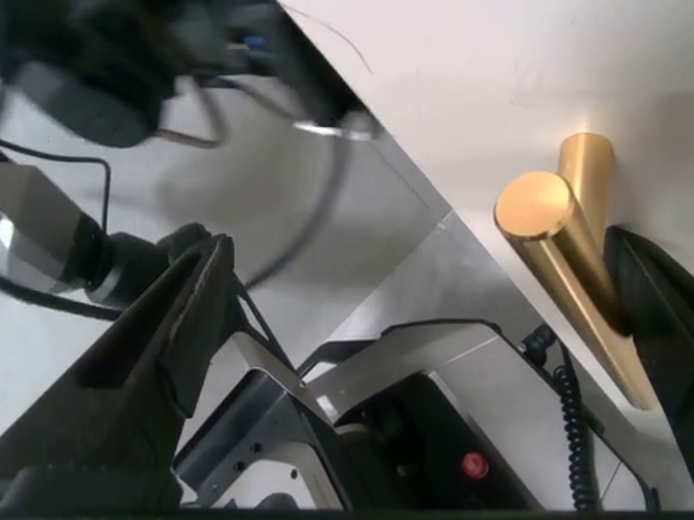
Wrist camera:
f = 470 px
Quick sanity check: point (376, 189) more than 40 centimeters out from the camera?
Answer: yes
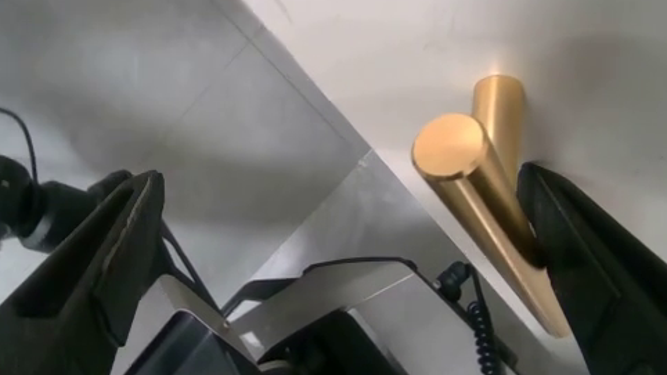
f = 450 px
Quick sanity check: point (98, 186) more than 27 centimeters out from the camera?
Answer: yes
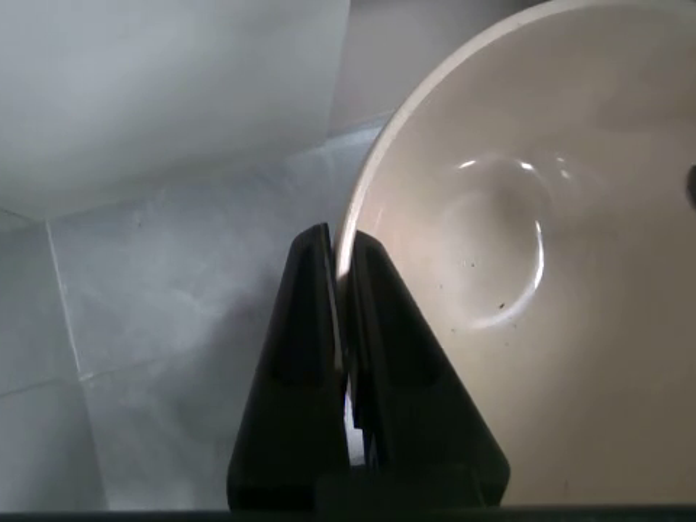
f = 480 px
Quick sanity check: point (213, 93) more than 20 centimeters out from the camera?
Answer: yes
